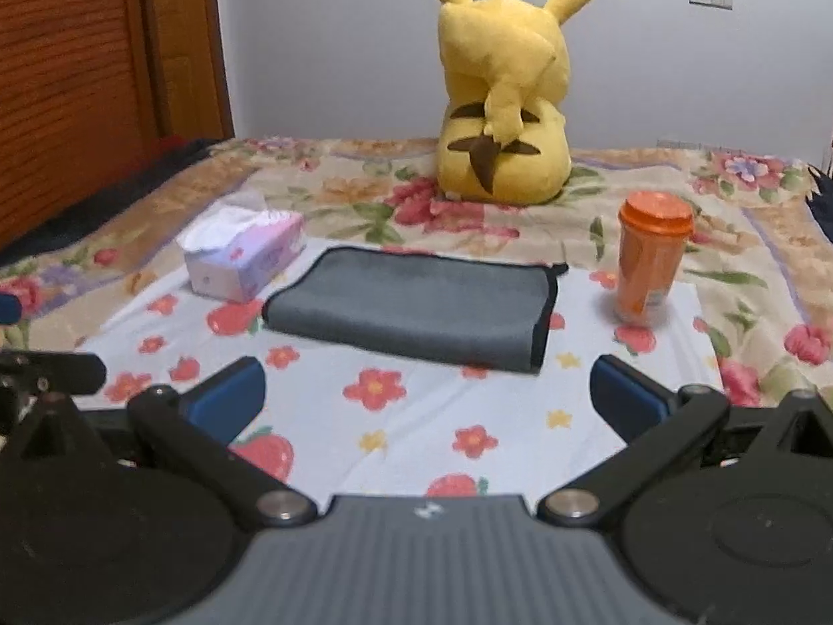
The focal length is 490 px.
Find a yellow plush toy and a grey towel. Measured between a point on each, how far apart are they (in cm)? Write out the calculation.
Yellow plush toy: pixel (503, 145), depth ≈ 76.8 cm
Grey towel: pixel (429, 307), depth ≈ 52.5 cm
Difference in the image plane ≈ 25.4 cm
Depth difference = 76.8 - 52.5 = 24.3 cm
Distance = √(difference in the image plane² + depth difference²) = √(25.4² + 24.3²) = 35.2 cm
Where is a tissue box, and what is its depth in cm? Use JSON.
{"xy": [233, 271], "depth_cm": 53.9}
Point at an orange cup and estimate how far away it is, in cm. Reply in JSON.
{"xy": [655, 220], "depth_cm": 44.3}
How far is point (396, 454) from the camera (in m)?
0.366
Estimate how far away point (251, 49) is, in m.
1.915
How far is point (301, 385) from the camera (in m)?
0.438
